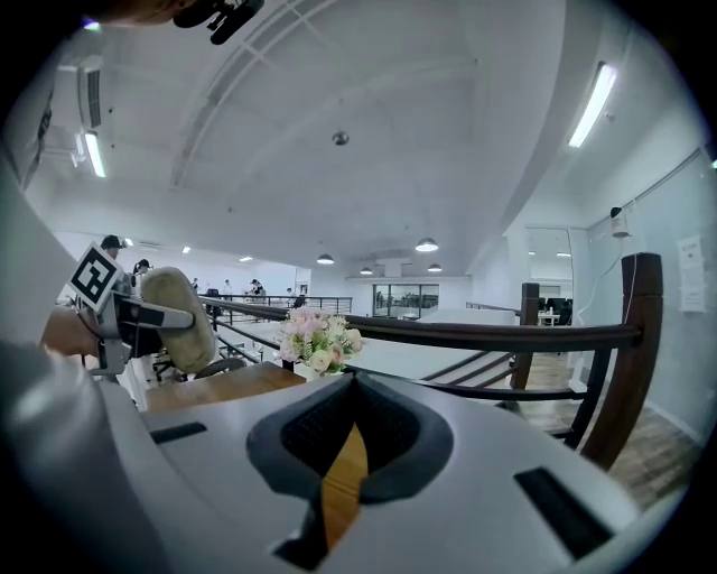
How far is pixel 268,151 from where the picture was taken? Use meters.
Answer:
2.15 meters
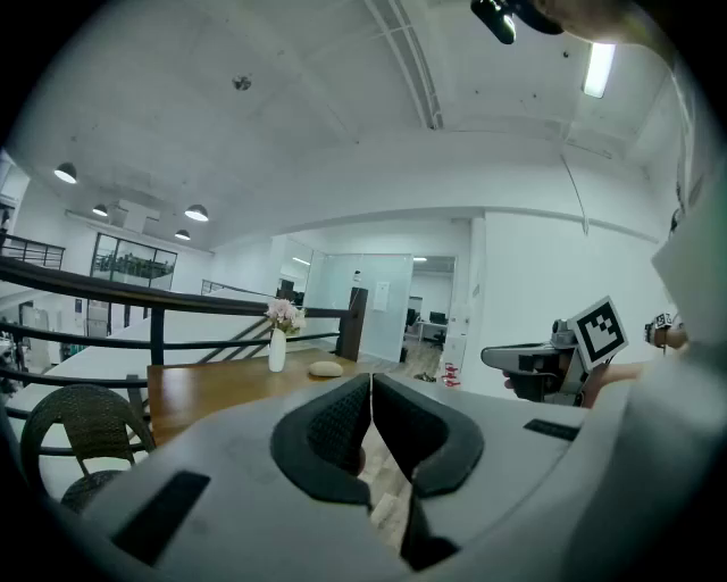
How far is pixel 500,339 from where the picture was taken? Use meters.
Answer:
1.17 meters
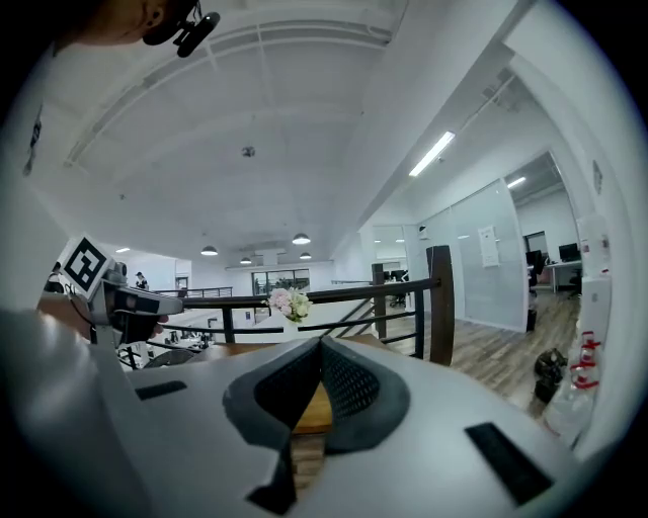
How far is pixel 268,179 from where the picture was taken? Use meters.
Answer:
3.16 meters
